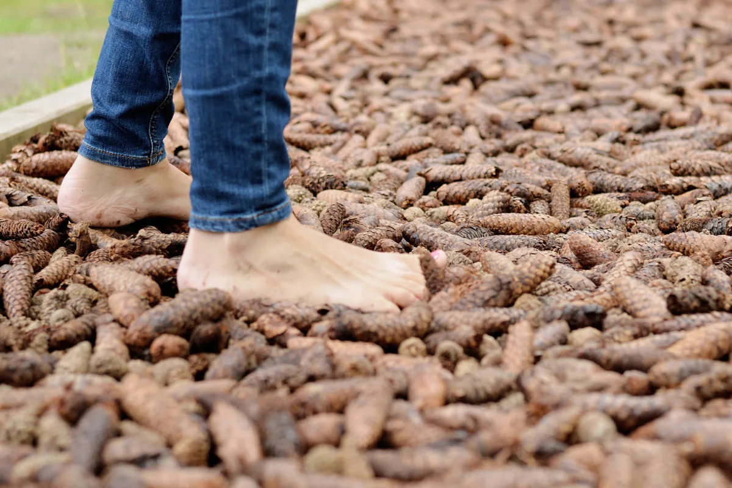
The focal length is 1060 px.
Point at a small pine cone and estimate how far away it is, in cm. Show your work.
Position in the image: (178, 315)
Edge pixels: (125, 337), (228, 296)
Span in pixels = sqrt((228 - 125)**2 + (337 - 296)**2) = 111 px
True span ~ 9.7 cm
Depth = focal length * true span / span in pixels = 1060 * 9.7 / 111 = 92.6 cm
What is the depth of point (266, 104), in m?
0.922
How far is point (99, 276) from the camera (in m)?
1.022
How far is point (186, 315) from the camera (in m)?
0.929
